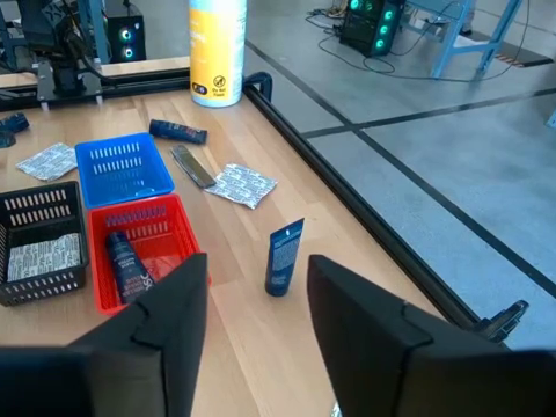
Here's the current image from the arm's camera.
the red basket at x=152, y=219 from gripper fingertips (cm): 39.0
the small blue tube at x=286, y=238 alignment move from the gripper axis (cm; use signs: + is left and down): -5.0, 10.9
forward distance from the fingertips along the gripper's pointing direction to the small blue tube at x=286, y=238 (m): 0.252
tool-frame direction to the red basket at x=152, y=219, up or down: down
